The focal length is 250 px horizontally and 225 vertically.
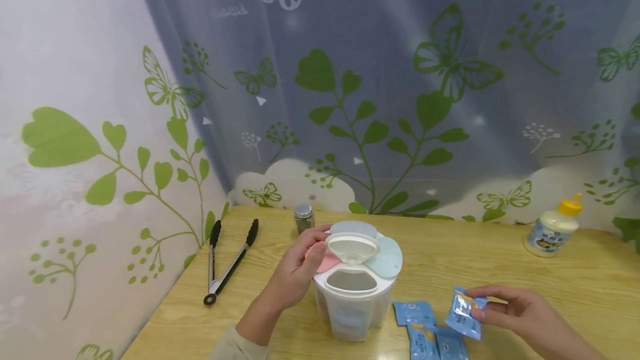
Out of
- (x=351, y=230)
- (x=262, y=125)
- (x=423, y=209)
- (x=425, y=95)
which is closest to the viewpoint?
(x=351, y=230)

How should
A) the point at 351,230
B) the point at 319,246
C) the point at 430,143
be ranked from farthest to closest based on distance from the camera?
the point at 430,143 → the point at 351,230 → the point at 319,246

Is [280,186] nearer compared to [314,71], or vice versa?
[314,71]

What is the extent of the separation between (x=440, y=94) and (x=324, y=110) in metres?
0.221

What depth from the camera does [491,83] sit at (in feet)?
1.474

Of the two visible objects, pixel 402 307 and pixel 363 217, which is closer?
pixel 402 307

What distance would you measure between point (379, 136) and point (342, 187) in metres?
0.186

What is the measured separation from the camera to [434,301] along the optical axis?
483mm

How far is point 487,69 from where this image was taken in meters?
0.436

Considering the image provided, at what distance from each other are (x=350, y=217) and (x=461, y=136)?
0.347 metres

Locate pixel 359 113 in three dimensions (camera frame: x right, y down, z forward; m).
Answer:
(0.082, -0.152, 0.518)

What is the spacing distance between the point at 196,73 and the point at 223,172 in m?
0.284

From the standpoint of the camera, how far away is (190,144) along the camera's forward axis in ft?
1.940

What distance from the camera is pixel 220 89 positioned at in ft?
1.812

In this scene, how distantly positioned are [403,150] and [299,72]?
277 mm

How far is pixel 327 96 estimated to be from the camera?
508 millimetres

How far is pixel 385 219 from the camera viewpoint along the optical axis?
2.256 ft

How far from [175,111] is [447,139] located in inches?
22.57

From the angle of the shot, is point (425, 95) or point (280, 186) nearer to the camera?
point (425, 95)

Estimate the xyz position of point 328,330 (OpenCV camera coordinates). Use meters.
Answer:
(0.014, 0.294, 0.443)

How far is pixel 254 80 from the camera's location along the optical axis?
51.3cm

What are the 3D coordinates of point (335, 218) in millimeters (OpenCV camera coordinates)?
(44, 117, 696)

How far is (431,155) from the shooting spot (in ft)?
1.772
